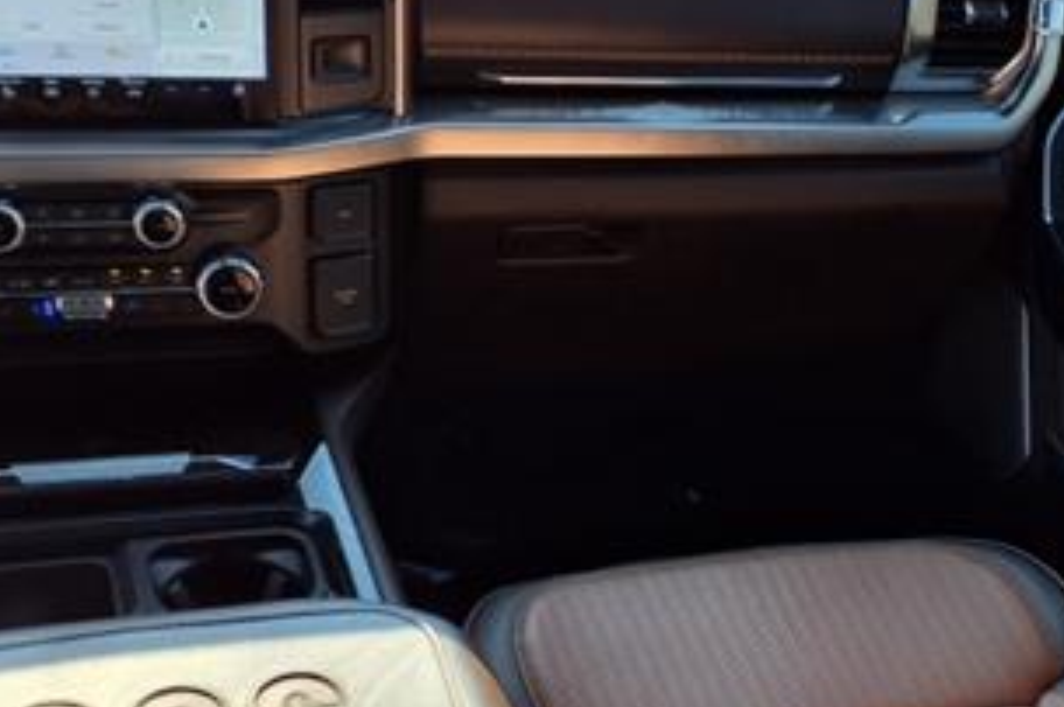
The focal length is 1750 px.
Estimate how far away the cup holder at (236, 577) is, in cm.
122.5
